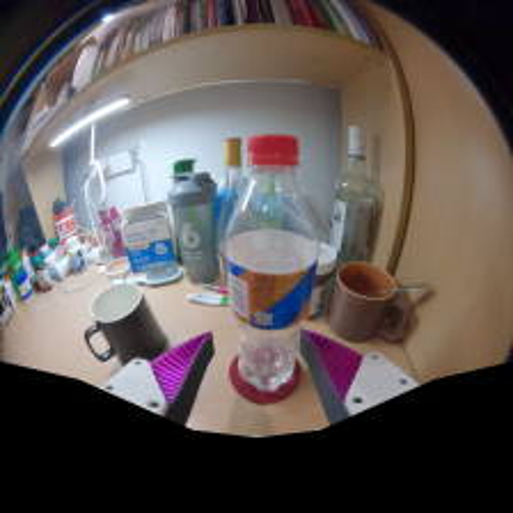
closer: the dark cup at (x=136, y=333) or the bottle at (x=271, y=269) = The bottle
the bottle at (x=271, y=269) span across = 5.4 cm
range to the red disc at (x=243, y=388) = 20.7 cm
